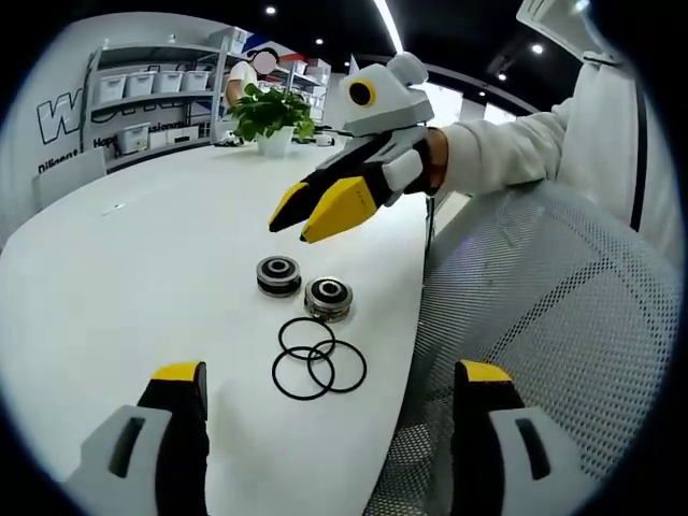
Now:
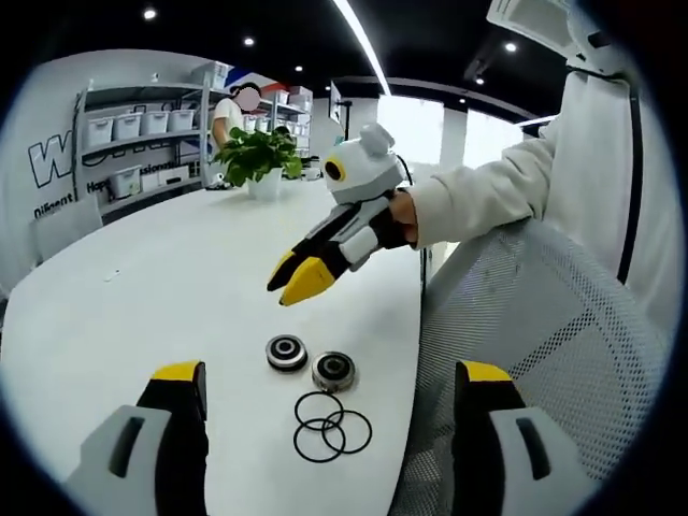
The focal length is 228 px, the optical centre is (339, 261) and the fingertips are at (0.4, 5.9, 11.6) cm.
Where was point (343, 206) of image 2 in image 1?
[364, 138]
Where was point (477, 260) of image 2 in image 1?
[487, 217]
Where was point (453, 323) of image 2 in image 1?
[457, 278]
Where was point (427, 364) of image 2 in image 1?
[425, 328]
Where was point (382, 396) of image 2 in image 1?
[380, 340]
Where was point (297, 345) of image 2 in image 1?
[292, 265]
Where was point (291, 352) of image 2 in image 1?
[284, 271]
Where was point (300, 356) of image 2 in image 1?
[293, 276]
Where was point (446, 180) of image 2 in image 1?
[474, 128]
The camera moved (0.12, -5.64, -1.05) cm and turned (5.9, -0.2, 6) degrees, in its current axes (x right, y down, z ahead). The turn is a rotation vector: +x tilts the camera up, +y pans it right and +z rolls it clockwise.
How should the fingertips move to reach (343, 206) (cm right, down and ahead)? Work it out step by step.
In image 1: (364, 138)
Lens distortion: too large to triangulate
Depth by eye ~ 25.8 cm
Right of the camera ~ 0.5 cm
Down from the camera ~ -6.4 cm
Offset = (right, down, depth) - fingertips = (0.5, -6.4, 25.8) - (0.4, 5.9, 11.6) = (0.1, -12.3, 14.2) cm
Is that point where the fingertips would close? no
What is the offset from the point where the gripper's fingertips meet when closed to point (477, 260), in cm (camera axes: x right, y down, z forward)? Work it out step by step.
In image 1: (487, 217)
Lens distortion: too large to triangulate
Depth by eye ~ 28.4 cm
Right of the camera ~ 19.9 cm
Down from the camera ~ -0.2 cm
Offset = (right, down, depth) - fingertips = (19.9, -0.2, 28.4) - (0.4, 5.9, 11.6) = (19.5, -6.1, 16.8) cm
Is that point where the fingertips would close? no
